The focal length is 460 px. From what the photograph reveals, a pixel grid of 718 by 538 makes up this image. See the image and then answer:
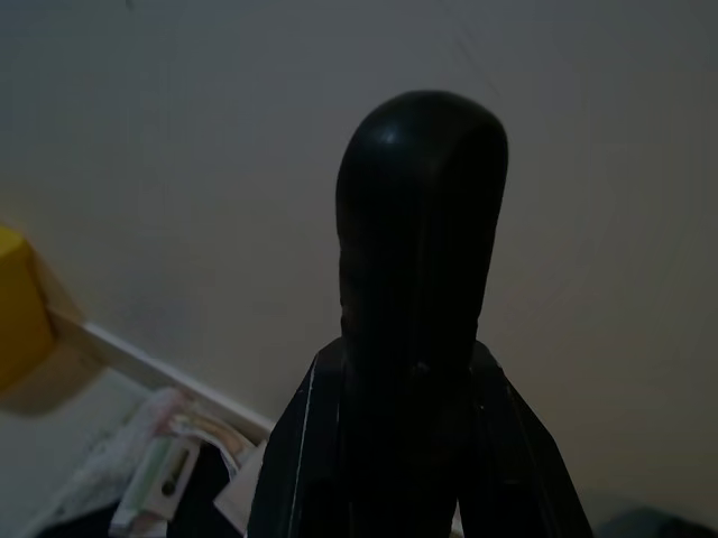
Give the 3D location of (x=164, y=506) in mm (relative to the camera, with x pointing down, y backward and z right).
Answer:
(271, -509, -211)

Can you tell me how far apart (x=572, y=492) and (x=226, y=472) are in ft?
1.868

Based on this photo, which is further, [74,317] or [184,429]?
[74,317]

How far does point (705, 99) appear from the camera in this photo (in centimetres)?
21.4

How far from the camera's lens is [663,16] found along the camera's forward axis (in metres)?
0.206

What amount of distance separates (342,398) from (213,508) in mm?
537

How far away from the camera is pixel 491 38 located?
0.243 meters

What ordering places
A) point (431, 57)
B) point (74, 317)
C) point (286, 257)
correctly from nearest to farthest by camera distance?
point (431, 57) → point (286, 257) → point (74, 317)

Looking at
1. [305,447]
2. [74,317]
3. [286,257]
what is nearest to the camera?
[305,447]

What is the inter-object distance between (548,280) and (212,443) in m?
0.462

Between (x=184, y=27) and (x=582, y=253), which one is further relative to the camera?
(x=184, y=27)

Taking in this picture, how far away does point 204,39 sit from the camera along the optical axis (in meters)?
0.329

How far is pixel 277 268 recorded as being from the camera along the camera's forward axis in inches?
16.22

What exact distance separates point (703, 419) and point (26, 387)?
0.847 meters

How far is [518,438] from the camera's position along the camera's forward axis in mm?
67

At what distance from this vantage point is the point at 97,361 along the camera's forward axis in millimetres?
735

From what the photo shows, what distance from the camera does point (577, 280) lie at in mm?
288

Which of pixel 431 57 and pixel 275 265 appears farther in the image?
pixel 275 265

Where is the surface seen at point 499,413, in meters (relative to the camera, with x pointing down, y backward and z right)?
(0.023, -0.071, 0.023)

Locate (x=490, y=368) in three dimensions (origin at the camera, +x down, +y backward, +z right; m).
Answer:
(0.018, -0.080, 0.025)

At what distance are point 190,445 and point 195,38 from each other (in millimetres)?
465

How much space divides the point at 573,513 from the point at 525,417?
0.57 inches

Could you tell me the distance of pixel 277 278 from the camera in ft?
1.373
